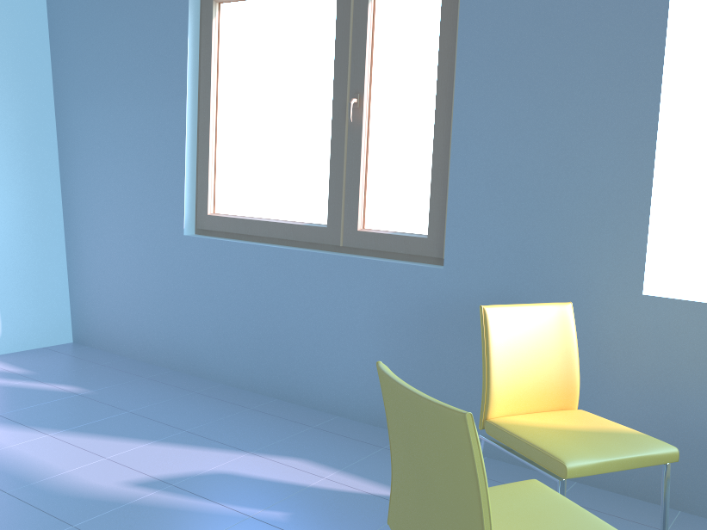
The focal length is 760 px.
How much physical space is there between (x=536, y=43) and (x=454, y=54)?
1.18 feet

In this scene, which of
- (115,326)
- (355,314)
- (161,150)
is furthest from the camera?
(115,326)

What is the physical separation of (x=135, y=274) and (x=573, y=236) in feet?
7.83

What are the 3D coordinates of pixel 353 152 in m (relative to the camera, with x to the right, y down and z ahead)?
(0.00, -0.48, 3.28)

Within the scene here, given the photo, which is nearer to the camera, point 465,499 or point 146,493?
point 465,499

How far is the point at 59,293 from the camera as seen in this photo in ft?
14.4

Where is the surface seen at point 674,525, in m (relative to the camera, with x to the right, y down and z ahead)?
(1.03, 0.84, 2.48)

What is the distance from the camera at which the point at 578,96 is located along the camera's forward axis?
8.75 feet

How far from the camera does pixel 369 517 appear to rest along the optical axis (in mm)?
2427

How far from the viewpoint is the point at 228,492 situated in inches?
100

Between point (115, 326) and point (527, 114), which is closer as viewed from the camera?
point (527, 114)

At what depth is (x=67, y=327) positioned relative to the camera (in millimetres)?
4419

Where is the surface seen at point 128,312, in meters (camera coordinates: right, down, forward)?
(-1.22, 0.26, 4.14)

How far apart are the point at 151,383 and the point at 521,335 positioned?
206 cm

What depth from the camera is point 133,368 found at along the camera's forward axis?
13.0 ft

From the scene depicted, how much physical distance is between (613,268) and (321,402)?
4.70 feet

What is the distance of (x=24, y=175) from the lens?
421 cm

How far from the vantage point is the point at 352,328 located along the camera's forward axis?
3298 millimetres

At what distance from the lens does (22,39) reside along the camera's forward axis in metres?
4.21

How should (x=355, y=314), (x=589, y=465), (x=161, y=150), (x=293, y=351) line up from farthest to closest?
(x=161, y=150), (x=293, y=351), (x=355, y=314), (x=589, y=465)

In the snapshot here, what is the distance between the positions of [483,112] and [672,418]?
4.16 feet

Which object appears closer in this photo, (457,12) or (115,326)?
(457,12)

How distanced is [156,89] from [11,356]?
64.2 inches
